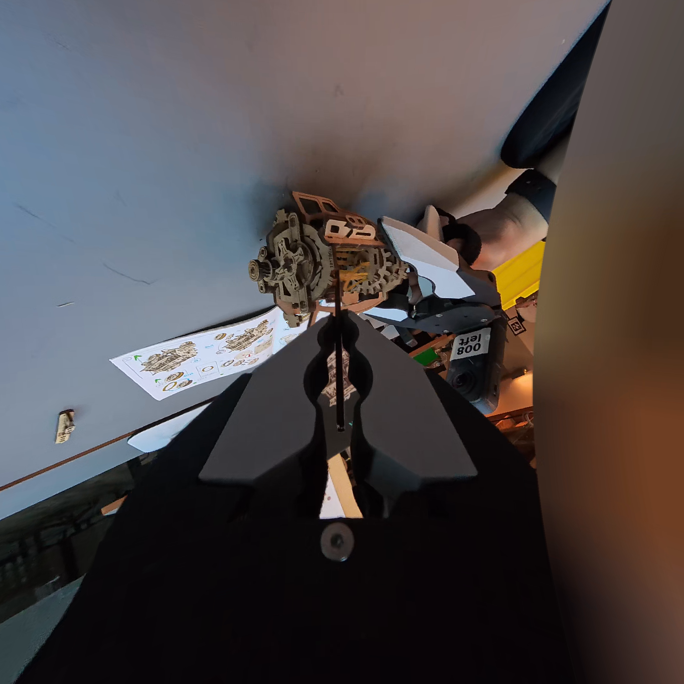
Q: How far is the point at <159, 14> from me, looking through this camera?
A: 90 millimetres
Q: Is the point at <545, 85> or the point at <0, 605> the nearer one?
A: the point at <545, 85>
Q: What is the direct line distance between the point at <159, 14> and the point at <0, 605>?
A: 5748 millimetres
